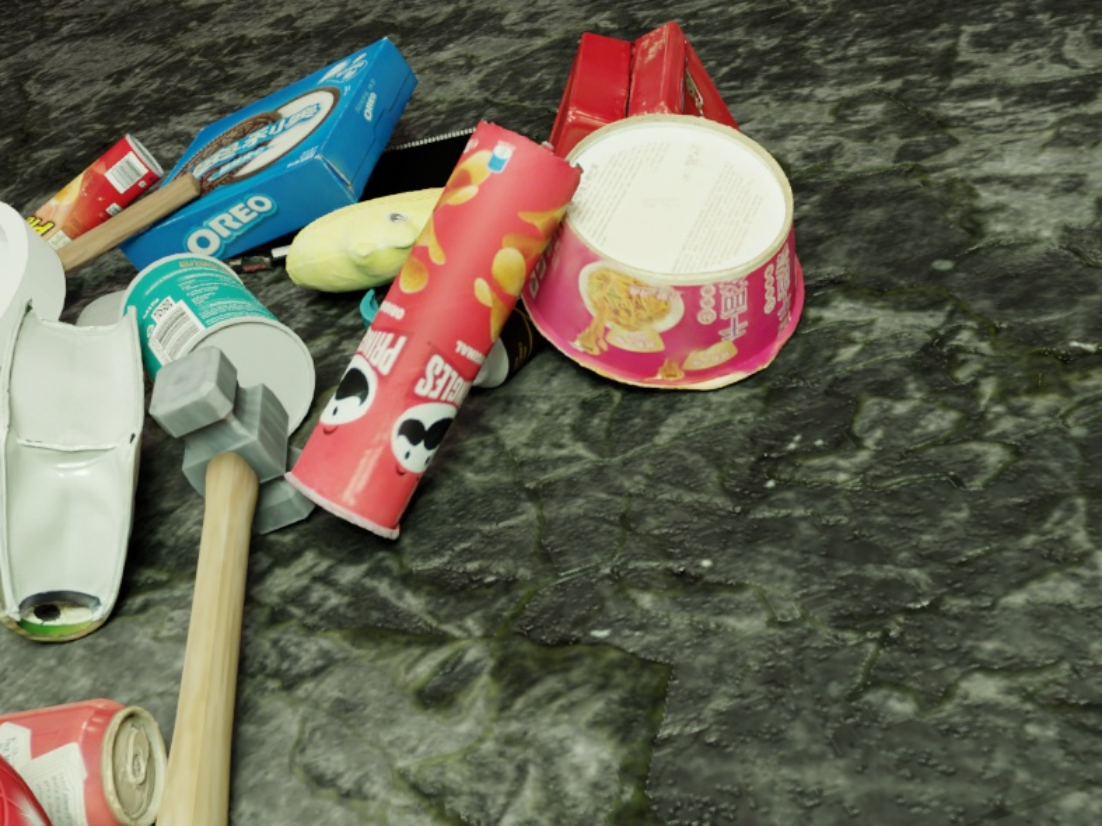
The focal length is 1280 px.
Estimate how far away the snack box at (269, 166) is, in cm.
112.7
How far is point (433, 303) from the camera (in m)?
0.692
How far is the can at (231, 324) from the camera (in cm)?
89.5
